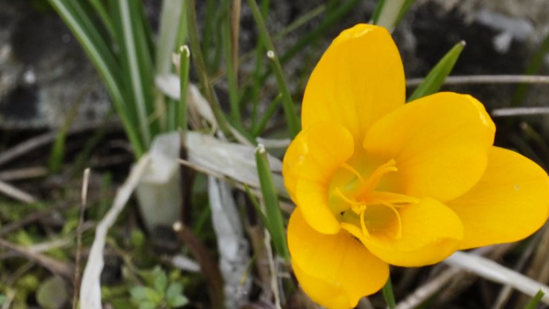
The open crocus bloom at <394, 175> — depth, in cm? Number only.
25.0
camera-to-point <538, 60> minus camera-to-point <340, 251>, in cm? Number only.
6.9
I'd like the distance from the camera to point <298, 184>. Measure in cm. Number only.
23.0
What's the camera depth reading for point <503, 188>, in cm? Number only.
23.7
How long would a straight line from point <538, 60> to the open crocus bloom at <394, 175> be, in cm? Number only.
6.9
